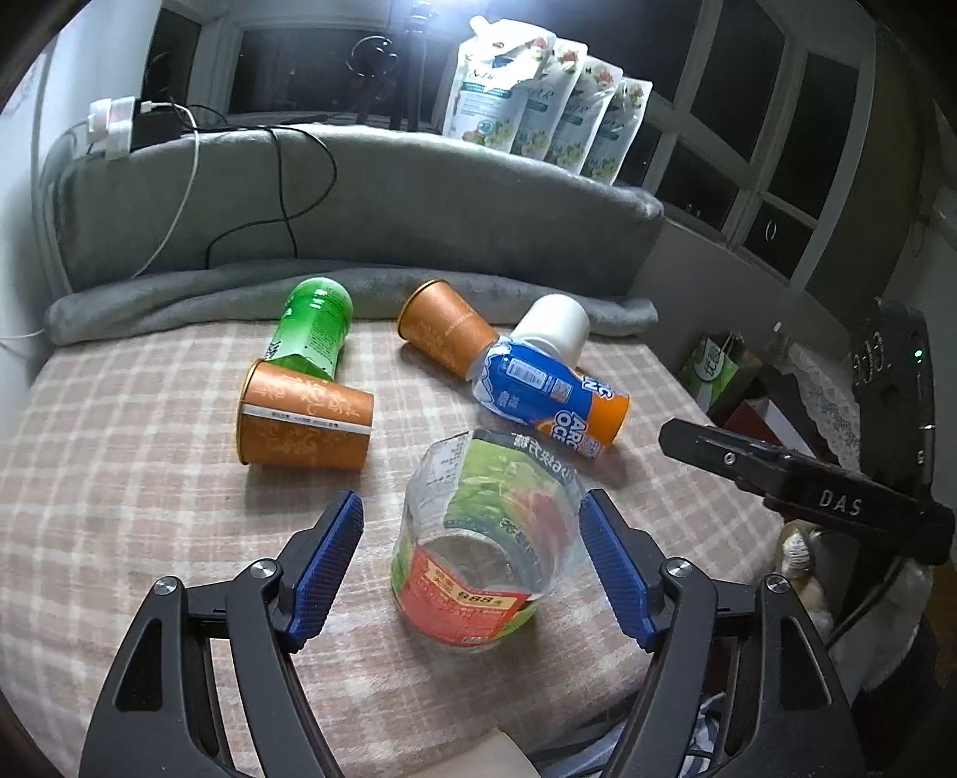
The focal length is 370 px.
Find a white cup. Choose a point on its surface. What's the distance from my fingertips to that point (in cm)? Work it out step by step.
Where the fingertips would meet: at (471, 493), depth ≈ 13.1 cm
White cup: at (556, 325), depth ≈ 33.1 cm
Forward = object depth − fingertip depth = 33.1 − 13.1 = 20.0 cm
Right of the fingertips ≈ 7.9 cm
Down from the fingertips ≈ -10.2 cm
Straight-line distance = √(forward² + right² + down²) = √(20.0² + 7.9² + (-10.2)²) = 23.8 cm
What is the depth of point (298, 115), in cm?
73.9
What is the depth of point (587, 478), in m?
0.290
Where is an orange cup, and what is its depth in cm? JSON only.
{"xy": [293, 419], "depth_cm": 19.7}
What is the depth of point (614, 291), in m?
0.525
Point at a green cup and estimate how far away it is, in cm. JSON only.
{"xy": [317, 317], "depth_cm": 26.7}
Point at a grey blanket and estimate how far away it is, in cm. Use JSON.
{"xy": [513, 230], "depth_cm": 40.9}
